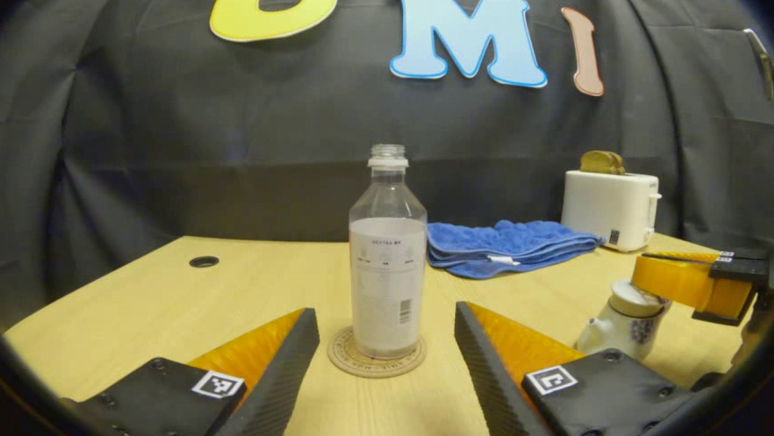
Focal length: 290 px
### Using the wrist camera's axes, express the position of the bottle @ (387, 213) relative to the round coaster @ (359, 363) as left/right, up/down and forward/back distances. I need it in centimetres. Positive means right and up and forward. Format: JSON
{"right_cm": 2.3, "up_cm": 16.0, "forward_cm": -0.7}

### Is the bottle too wide to fit between gripper fingers opened all the way to 7.4cm? Format: JSON
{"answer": false}

